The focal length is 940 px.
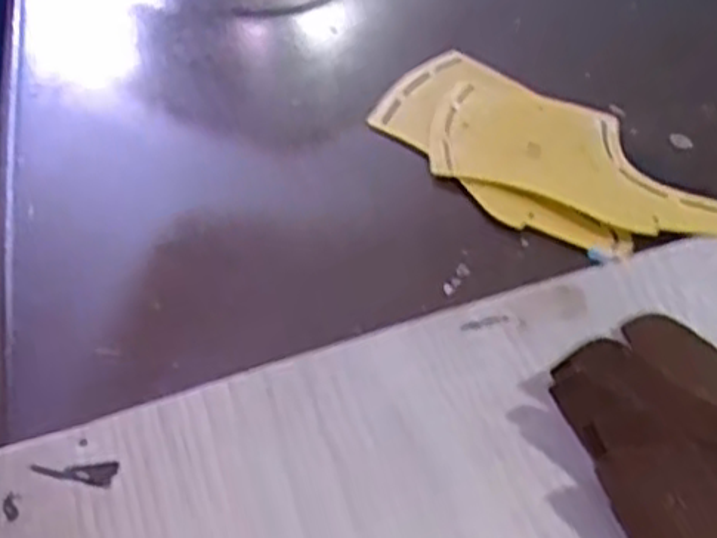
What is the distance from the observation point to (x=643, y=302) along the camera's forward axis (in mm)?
332

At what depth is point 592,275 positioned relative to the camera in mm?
343

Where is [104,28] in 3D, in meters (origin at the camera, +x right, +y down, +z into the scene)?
(-0.222, -0.209, 0.816)

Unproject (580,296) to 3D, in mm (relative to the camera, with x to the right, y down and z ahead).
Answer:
(78, 10, 335)

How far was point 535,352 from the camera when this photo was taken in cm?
31.8

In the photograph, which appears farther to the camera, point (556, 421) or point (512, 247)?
point (512, 247)

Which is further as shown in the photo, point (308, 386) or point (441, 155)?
point (441, 155)

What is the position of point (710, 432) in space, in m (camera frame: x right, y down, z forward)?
(0.101, 0.047, 0.273)

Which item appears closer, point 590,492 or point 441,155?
point 590,492

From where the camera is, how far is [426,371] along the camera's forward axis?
0.998 feet

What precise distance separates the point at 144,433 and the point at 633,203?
0.677ft

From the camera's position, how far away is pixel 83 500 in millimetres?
276

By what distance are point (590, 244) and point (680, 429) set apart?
0.334ft

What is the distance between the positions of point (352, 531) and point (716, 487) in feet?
0.333

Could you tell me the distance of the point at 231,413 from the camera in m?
0.296

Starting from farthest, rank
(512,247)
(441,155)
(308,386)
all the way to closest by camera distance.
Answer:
1. (441,155)
2. (512,247)
3. (308,386)

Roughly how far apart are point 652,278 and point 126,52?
2.149ft

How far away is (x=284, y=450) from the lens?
11.35 inches

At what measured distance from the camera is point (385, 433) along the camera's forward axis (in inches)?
11.32

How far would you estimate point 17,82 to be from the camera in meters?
0.447

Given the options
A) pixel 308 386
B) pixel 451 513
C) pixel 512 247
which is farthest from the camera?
pixel 512 247

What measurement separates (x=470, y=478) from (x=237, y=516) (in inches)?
2.73

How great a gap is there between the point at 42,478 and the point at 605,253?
21.3 centimetres
